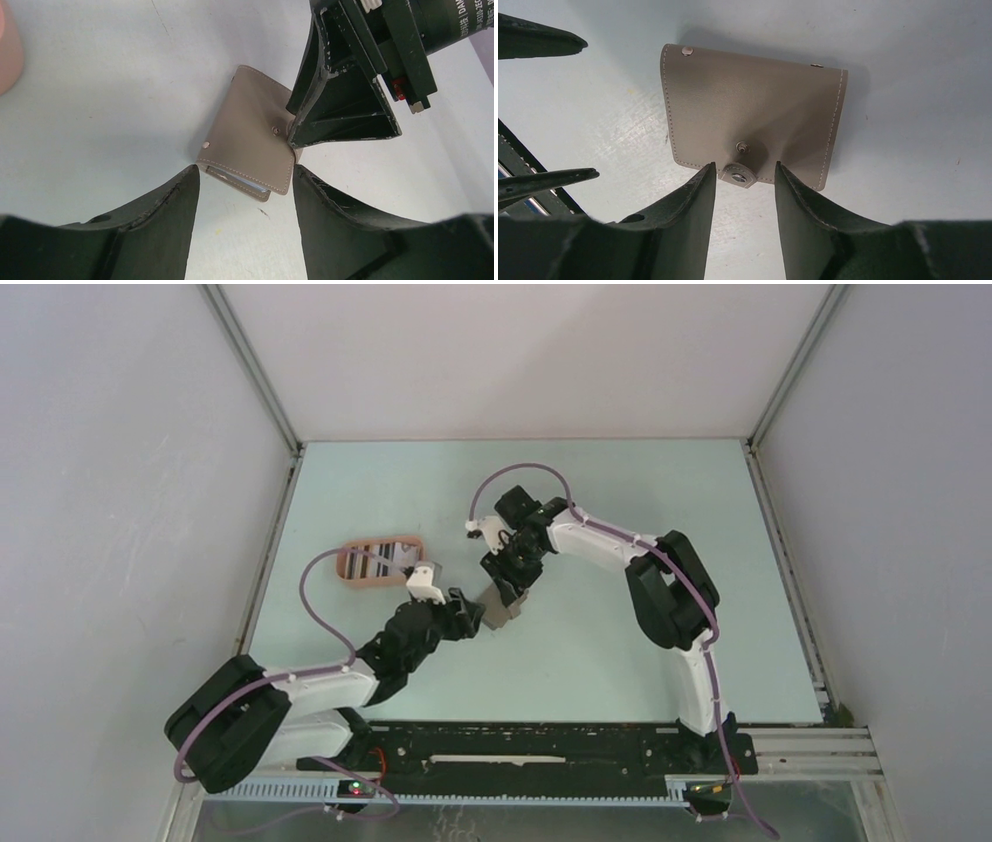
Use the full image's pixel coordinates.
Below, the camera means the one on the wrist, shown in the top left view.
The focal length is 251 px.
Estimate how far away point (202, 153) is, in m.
0.196
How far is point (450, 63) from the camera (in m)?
0.465
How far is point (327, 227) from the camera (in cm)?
8.4
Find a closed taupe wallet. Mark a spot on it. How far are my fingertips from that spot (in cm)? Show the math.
Where the fingertips would meet: pixel (245, 171), depth ≈ 14.9 cm
Closed taupe wallet: pixel (248, 137), depth ≈ 21.1 cm
Ahead = object depth − fingertip depth = 21.1 − 14.9 = 6.2 cm
Right of the fingertips ≈ 0.2 cm
Down from the fingertips ≈ -2.1 cm
Distance = √(ahead² + right² + down²) = √(6.2² + 0.2² + (-2.1)²) = 6.5 cm
